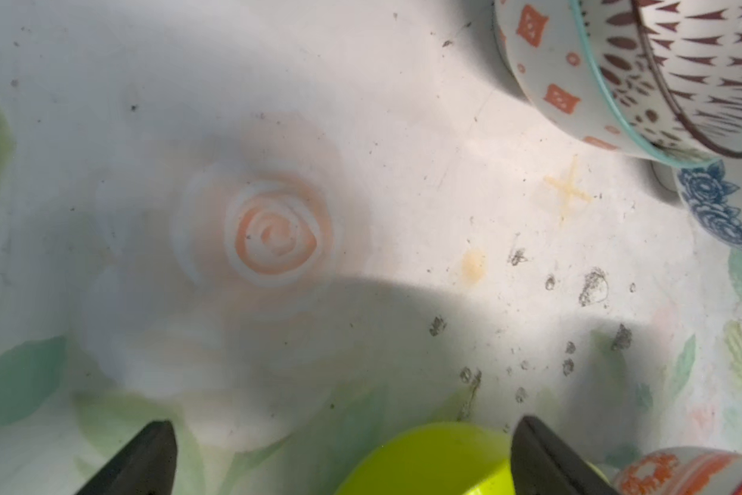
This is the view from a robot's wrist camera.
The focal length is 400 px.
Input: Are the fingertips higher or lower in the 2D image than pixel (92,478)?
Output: Higher
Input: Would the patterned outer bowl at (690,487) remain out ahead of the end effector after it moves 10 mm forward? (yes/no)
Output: Yes
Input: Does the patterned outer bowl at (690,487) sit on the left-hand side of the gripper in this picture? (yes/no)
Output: No
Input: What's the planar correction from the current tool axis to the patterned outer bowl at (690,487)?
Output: Right by 130 mm, down by 68 mm
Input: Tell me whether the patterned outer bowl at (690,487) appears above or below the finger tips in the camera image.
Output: Below
